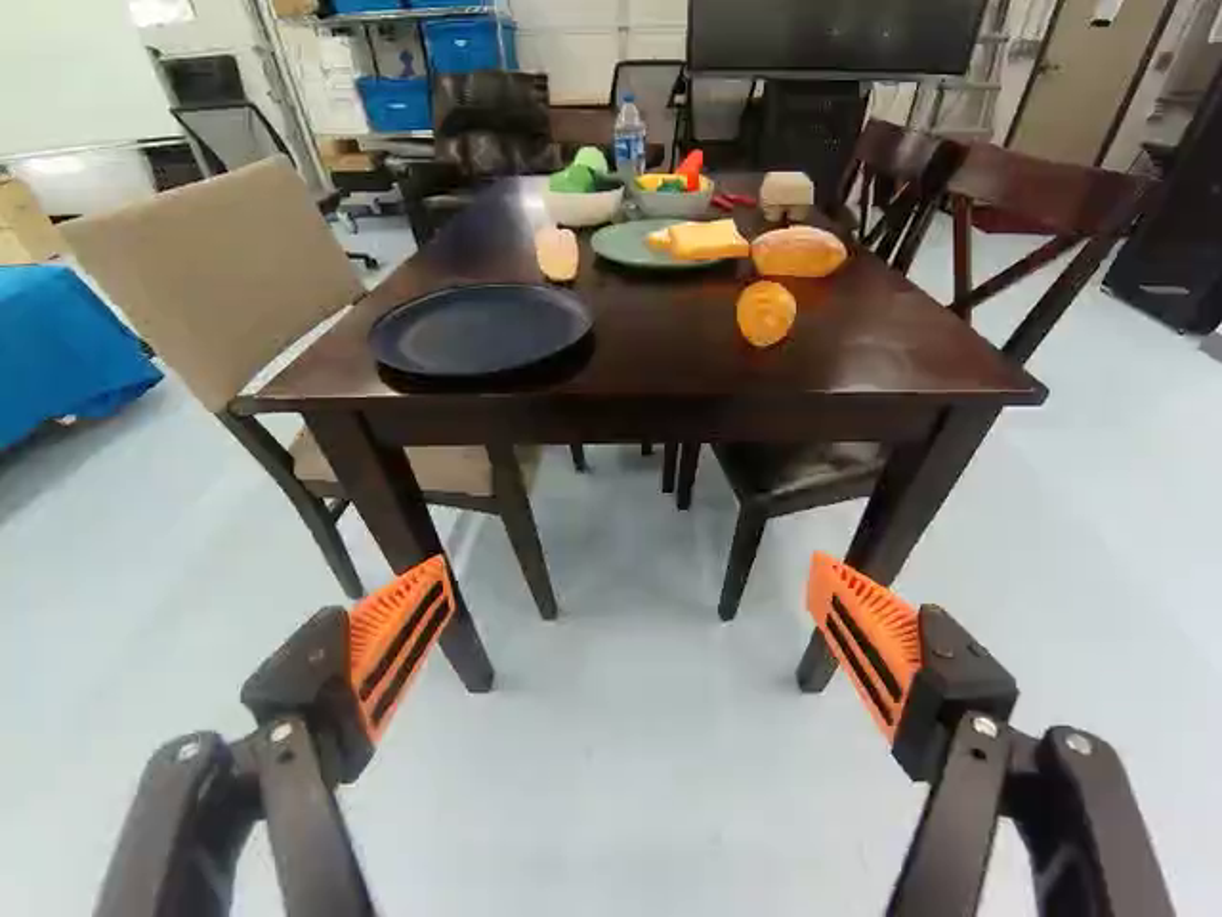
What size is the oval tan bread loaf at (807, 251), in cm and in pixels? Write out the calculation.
Actual size ≈ 13.3 cm
Opposite edges: (751, 251), (846, 251)
Apparent size = 846 - 751 = 95 px
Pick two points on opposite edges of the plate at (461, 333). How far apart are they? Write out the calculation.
Actual size ≈ 23.7 cm
Opposite edges: (371, 347), (589, 315)
Apparent size = √((589 - 371)² + (347 - 315)²) = 220 px
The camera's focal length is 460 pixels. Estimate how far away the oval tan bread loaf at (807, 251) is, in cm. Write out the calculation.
Depth = focal length × actual size / apparent size = 460 × 13.3 / 95 = 64.4 cm
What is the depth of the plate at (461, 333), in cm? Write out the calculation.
Depth = focal length × actual size / apparent size = 460 × 23.7 / 220 = 49.6 cm
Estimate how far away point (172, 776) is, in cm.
9.3
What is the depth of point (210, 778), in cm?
9.7
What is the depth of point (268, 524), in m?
1.211
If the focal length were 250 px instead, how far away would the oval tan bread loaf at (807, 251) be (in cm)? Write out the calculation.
Depth = focal length × actual size / apparent size = 250 × 13.3 / 95 = 35.0 cm
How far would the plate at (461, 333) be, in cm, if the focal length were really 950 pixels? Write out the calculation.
Depth = focal length × actual size / apparent size = 950 × 23.7 / 220 = 102.3 cm
